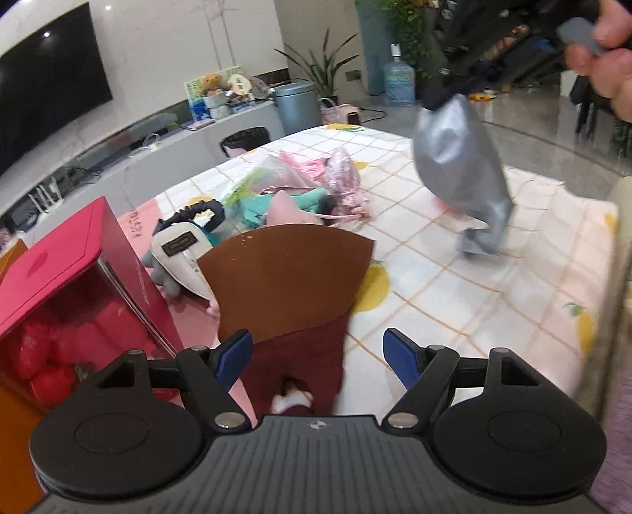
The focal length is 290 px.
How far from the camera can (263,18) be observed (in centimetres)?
142.0

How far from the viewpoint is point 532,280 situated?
0.618 ft

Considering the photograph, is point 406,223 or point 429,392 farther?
point 406,223

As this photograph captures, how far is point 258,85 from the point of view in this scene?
5.315 feet

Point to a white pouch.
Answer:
[180,248]

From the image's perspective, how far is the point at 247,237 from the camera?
8.16 inches

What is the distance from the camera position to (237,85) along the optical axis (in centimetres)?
152.2

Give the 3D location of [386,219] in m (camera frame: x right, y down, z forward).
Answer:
(0.068, -0.044, 0.283)

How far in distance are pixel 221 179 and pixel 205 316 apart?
0.272m

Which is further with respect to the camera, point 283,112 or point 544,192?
point 283,112

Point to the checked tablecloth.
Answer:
(494, 308)

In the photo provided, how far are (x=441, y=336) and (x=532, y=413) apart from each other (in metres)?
0.129

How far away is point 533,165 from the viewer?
3.792ft

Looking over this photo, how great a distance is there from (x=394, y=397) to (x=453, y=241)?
15.1 cm

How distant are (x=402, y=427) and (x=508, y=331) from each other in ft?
0.505

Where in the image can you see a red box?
[59, 273]

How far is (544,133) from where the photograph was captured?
1.502 meters

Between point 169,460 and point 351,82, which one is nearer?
point 169,460

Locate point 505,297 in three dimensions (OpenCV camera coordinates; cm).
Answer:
(13.9, 2.5, 18.5)

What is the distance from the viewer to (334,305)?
20.0 centimetres
